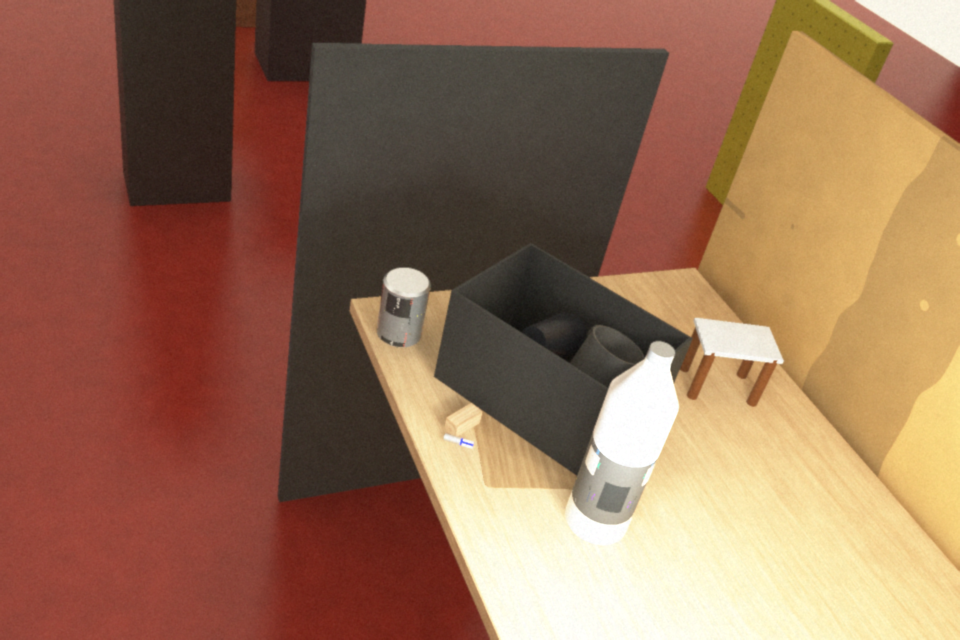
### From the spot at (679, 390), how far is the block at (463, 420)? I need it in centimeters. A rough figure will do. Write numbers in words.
Forty centimetres

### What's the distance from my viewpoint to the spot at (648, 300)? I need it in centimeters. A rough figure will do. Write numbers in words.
One hundred seventy-six centimetres

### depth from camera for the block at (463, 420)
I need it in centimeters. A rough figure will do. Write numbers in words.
One hundred thirty-nine centimetres

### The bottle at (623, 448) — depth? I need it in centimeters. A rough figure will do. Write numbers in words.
One hundred eighteen centimetres

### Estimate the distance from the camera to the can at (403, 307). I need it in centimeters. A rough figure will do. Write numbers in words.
One hundred forty-eight centimetres

